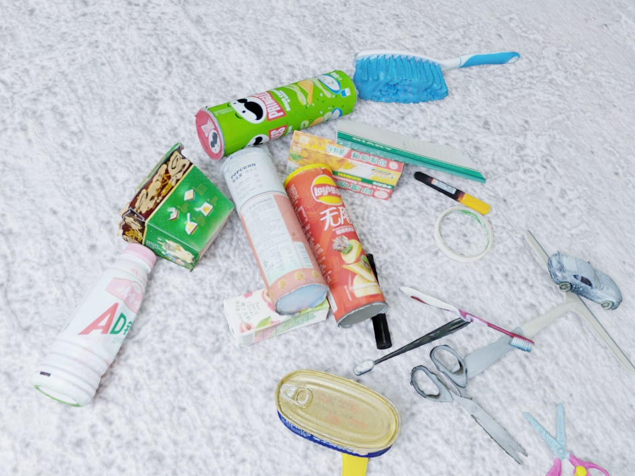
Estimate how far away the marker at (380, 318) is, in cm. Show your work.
Edge pixels: (366, 254), (385, 349)
Real size across the line of sight ~ 12.8 cm
Size in the image = sqrt((385 - 366)**2 + (349 - 254)**2) = 97 px
Focal length ~ 610 px
Depth = focal length * real size / size in the image = 610 * 12.8 / 97 = 80.5 cm
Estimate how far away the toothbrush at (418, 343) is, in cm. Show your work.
Edge pixels: (353, 372), (465, 320)
Real size across the line of sight ~ 15.9 cm
Size in the image = sqrt((465 - 353)**2 + (372 - 320)**2) = 123 px
Depth = focal length * real size / size in the image = 610 * 15.9 / 123 = 78.9 cm
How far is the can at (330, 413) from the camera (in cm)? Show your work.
Edge pixels: (275, 390), (398, 435)
Real size across the line of sight ~ 15.2 cm
Size in the image = sqrt((398 - 275)**2 + (435 - 390)**2) = 131 px
Depth = focal length * real size / size in the image = 610 * 15.2 / 131 = 70.8 cm
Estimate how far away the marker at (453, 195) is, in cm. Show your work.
Edge pixels: (414, 173), (489, 211)
Real size across the line of sight ~ 12.6 cm
Size in the image = sqrt((489 - 414)**2 + (211 - 173)**2) = 84 px
Depth = focal length * real size / size in the image = 610 * 12.6 / 84 = 91.5 cm
